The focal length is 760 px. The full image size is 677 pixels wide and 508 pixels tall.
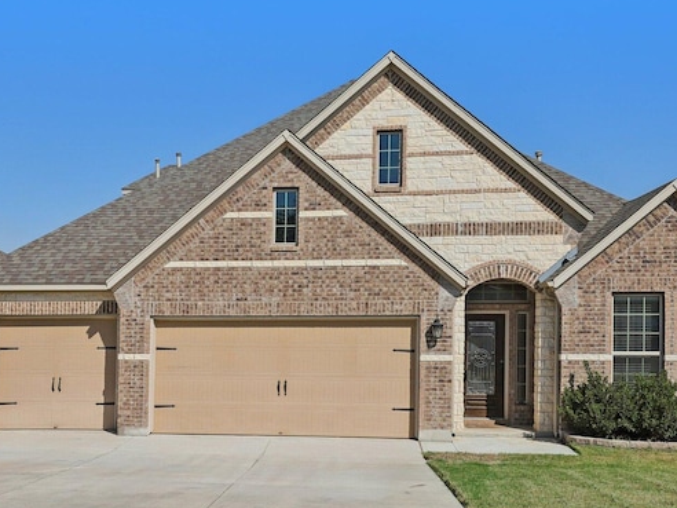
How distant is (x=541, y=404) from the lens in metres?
15.9

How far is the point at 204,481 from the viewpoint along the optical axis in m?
11.1

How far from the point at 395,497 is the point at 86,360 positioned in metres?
9.16

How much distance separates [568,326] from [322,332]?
16.5 feet

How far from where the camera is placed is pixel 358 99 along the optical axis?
1757cm

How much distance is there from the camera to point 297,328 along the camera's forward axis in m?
15.8

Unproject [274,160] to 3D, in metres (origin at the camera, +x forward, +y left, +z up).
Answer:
(15.86, 1.33, 1.95)

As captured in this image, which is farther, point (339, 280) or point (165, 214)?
point (165, 214)

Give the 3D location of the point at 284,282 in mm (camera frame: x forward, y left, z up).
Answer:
(15734, 1122, -599)

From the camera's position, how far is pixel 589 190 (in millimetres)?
18950

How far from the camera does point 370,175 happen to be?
57.1 ft

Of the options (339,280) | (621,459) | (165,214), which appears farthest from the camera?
(165,214)

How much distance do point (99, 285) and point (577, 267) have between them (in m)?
10.0

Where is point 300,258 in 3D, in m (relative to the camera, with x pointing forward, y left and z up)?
(15.74, 0.78, -0.09)

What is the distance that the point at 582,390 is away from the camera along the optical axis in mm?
14710

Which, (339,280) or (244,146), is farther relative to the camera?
(244,146)

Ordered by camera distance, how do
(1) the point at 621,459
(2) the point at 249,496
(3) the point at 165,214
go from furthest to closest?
(3) the point at 165,214 > (1) the point at 621,459 > (2) the point at 249,496

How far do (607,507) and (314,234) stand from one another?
8.29 m

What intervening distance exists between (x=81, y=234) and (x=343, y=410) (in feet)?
25.8

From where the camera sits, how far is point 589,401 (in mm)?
14538

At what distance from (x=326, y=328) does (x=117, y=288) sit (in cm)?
446

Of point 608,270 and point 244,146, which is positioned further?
point 244,146

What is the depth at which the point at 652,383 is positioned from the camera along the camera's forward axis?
46.8 ft
